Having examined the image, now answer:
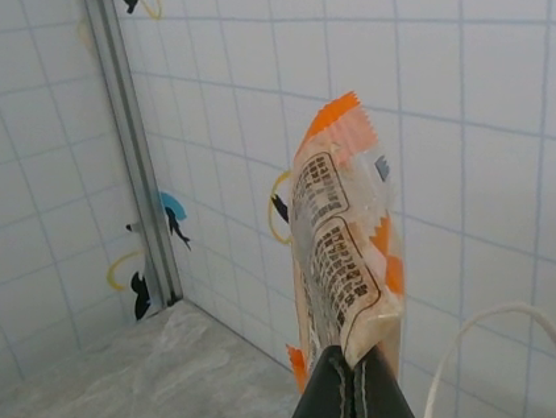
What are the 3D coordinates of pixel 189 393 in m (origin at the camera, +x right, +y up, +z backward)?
(-0.111, -0.235, -0.686)

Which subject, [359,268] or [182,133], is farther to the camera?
[182,133]

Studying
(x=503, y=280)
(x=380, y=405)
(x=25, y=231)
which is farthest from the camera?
(x=25, y=231)

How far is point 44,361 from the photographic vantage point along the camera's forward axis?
0.835 metres

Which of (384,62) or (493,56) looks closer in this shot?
(493,56)

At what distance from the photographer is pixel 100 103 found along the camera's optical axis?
0.779 meters

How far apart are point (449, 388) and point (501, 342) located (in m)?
0.095

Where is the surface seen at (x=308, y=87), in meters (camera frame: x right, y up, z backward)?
(0.030, 0.115, -0.486)

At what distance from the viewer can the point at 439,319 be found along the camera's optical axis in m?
0.465

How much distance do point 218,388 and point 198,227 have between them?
228mm

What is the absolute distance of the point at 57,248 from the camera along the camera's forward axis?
800 mm

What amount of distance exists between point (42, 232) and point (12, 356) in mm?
187

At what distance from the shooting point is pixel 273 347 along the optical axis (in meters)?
0.732

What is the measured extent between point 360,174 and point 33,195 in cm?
73.6

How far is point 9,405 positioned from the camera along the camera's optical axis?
0.719 meters

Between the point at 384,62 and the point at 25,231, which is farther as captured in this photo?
the point at 25,231

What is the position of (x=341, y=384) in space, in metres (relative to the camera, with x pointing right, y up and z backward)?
(0.010, -0.026, -0.077)

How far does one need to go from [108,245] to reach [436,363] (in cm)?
56.0

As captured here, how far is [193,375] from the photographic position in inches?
28.18

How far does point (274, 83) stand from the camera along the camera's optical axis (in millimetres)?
524

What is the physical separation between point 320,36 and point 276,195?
204 millimetres

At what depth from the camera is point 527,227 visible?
0.358 meters

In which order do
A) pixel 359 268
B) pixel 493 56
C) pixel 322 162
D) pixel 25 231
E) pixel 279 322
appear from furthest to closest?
pixel 25 231 → pixel 279 322 → pixel 493 56 → pixel 322 162 → pixel 359 268
